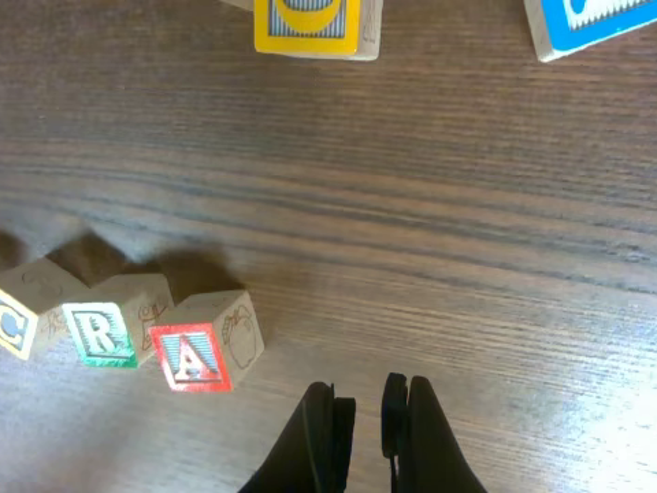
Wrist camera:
* **depth at the point at (x=166, y=458):** 24.6 cm
* **the point at (x=119, y=85) to the point at (x=245, y=184) dist:** 6.5 cm
* **the point at (x=245, y=184) camera distance:** 17.6 cm
* **distance camera to the point at (x=653, y=52):** 12.5 cm
* **true distance the point at (x=62, y=62) to the point at (x=166, y=458):** 20.3 cm
* **camera depth of the point at (x=62, y=62):** 18.3 cm
* **nearest pick (the point at (x=86, y=425), the point at (x=119, y=85)):** the point at (x=119, y=85)
